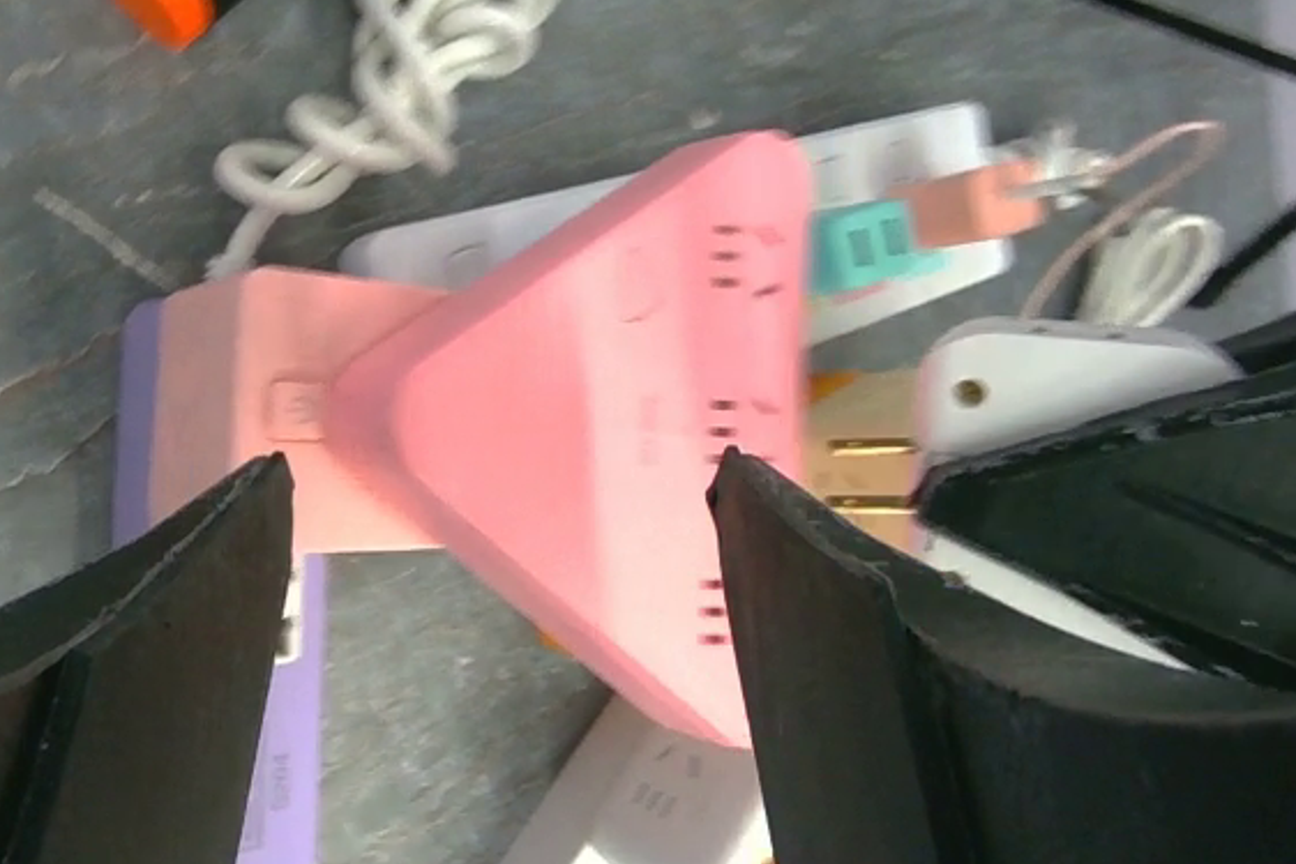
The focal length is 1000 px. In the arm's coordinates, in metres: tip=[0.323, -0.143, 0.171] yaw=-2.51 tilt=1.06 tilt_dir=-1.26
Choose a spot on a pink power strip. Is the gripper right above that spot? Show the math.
Pink power strip: at (506, 418)
Where the gripper would land: (386, 471)
Gap right in the picture ≈ 0.024 m
Gap up in the picture ≈ 0.011 m
Picture right, in the arm's axes = (cos(yaw), sin(yaw)) = (cos(-2.51), sin(-2.51)) = (-0.807, -0.590)
Picture up, in the arm's axes = (-sin(yaw), cos(yaw)) = (0.590, -0.807)
Move = gap right · picture right + gap up · picture up = 0.024 · (-0.807, -0.590) + 0.011 · (0.590, -0.807) = (-0.013, -0.023) m
New position = tip + move = (0.323, -0.143) + (-0.013, -0.023) = (0.310, -0.166) m
Distance to move = √((-0.013)² + (-0.023)²) = 0.026 m
Lined up (within 0.02 m)? 0.026 ≥ 0.02, so no
